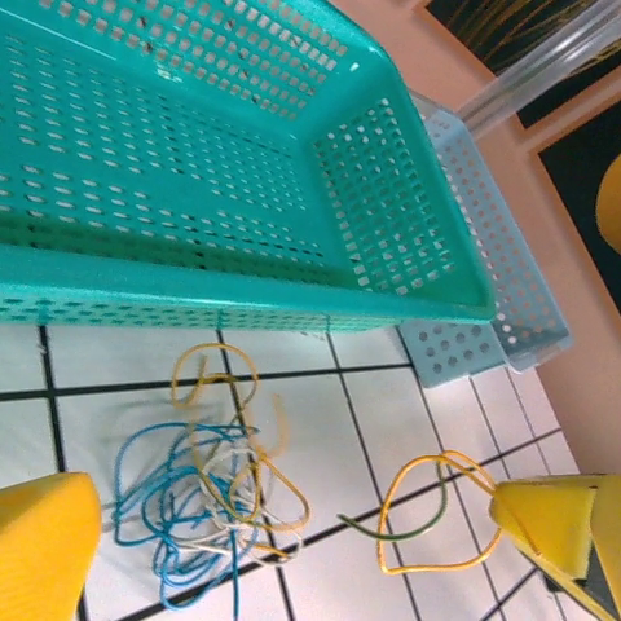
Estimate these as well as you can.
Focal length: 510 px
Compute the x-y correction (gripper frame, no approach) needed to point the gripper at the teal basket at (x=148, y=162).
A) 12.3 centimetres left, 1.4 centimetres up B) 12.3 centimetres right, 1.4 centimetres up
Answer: A
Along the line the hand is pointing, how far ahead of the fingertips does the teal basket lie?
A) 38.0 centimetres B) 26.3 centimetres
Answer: B
